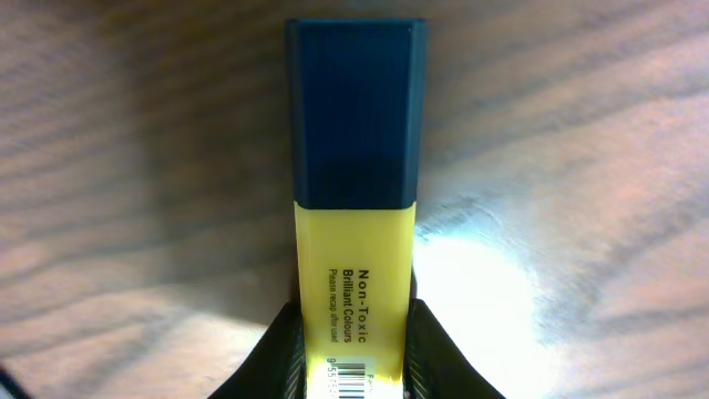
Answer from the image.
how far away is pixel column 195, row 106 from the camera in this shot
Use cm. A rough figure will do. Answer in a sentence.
Measured from the camera, pixel column 195, row 106 is 8 cm away.
